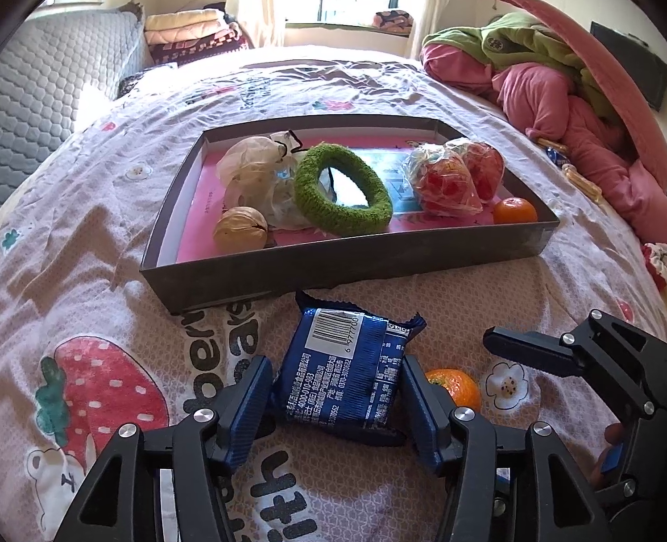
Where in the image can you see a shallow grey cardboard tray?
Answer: (341, 263)
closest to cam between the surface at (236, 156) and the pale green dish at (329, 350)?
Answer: No pale green dish in view, so I can't say.
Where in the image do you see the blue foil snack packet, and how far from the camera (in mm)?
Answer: (348, 372), 109 millimetres
